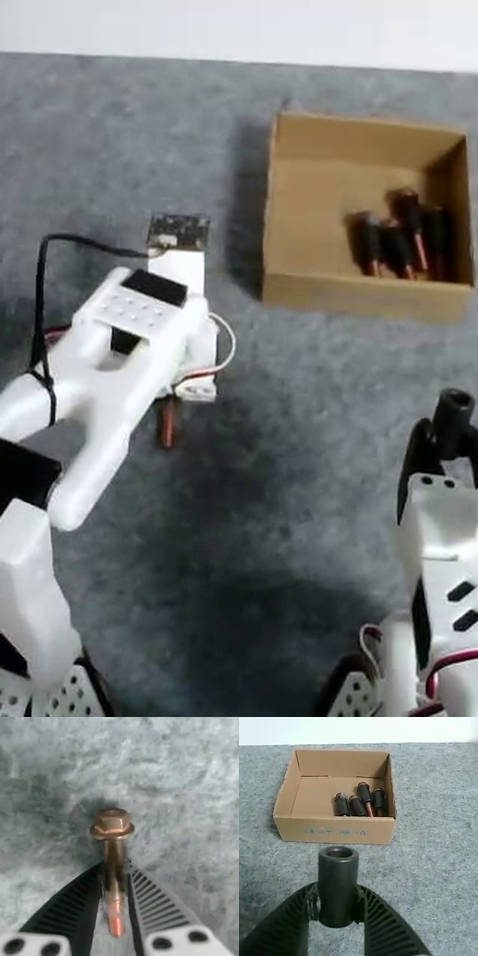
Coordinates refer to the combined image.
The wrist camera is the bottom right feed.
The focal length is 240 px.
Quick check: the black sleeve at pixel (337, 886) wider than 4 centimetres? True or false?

False.

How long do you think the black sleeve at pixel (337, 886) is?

Approximately 3.9 centimetres.

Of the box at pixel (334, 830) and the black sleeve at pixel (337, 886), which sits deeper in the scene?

The box.

